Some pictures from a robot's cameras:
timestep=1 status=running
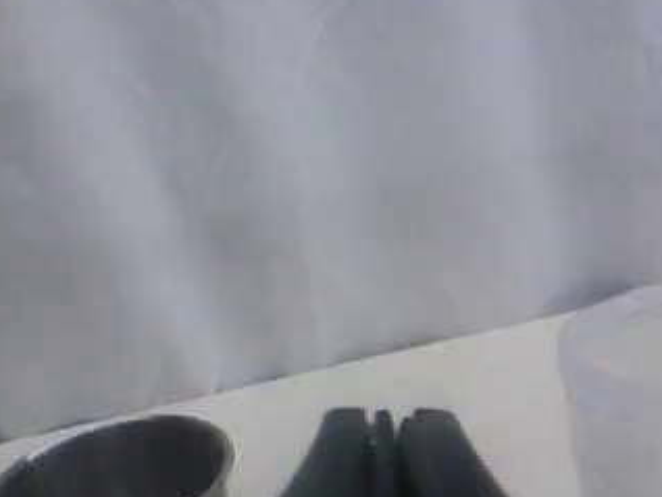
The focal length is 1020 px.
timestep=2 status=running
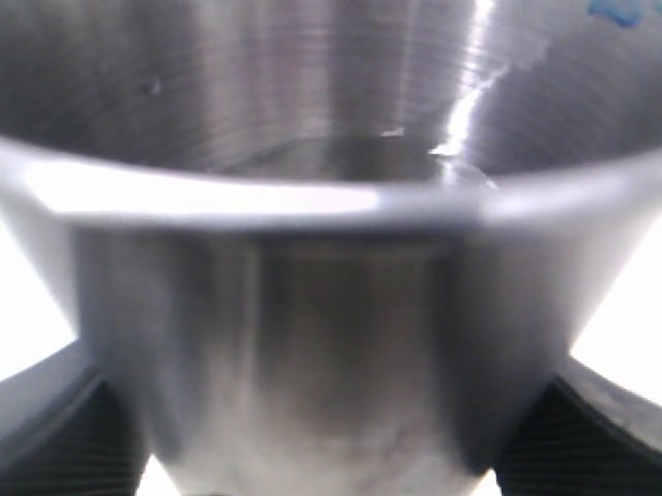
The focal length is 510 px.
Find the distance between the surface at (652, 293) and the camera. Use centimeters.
30.0 centimeters.
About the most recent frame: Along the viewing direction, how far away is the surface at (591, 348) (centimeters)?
29.8 centimeters.
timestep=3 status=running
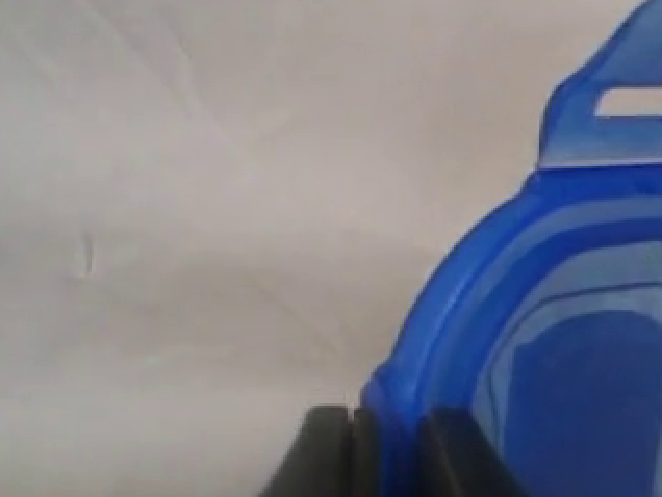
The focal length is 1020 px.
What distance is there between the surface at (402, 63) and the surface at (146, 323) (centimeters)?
16.7 centimeters.
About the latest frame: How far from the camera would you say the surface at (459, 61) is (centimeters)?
48.0 centimeters.
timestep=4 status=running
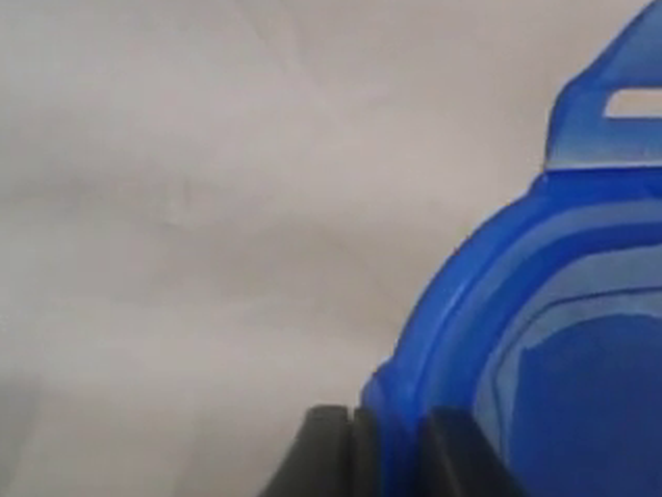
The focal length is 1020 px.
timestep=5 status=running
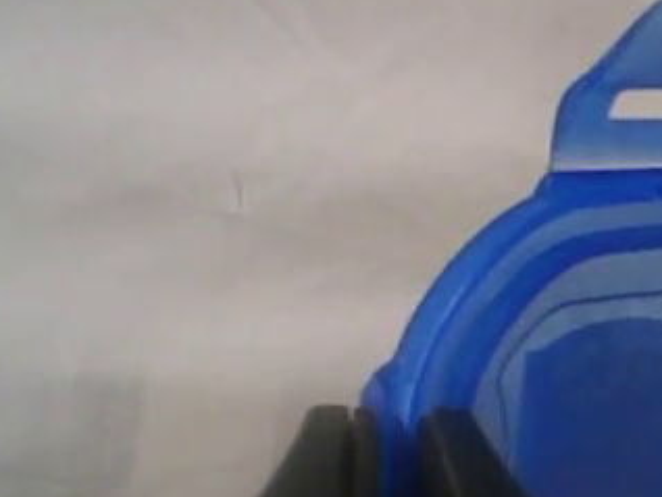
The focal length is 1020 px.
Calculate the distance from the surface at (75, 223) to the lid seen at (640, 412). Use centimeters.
40.8 centimeters.
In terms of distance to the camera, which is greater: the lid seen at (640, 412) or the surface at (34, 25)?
The surface at (34, 25).
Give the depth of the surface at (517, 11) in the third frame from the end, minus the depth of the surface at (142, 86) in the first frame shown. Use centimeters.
-15.1 centimeters.
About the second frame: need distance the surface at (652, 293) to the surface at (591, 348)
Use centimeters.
4.8 centimeters.
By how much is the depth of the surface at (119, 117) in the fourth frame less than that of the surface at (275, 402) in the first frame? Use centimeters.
20.1 centimeters.
